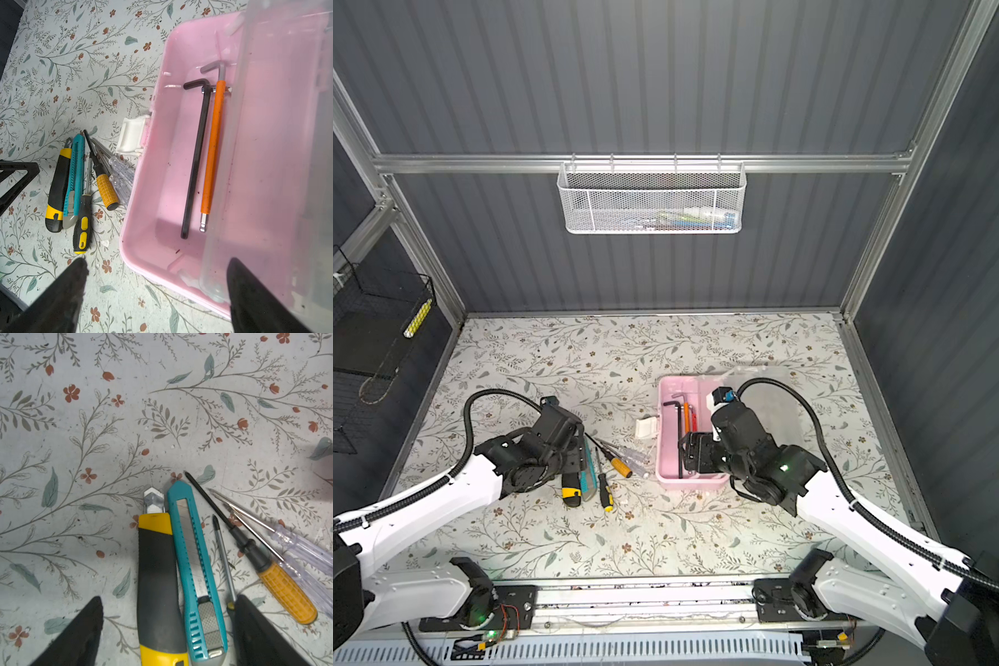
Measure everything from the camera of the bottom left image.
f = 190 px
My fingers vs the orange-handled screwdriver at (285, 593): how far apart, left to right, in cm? 10 right
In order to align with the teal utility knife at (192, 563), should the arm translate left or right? right
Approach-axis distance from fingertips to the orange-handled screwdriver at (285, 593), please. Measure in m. 0.05
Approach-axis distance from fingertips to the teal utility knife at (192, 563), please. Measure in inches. 3
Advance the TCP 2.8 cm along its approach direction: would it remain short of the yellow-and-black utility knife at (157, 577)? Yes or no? yes
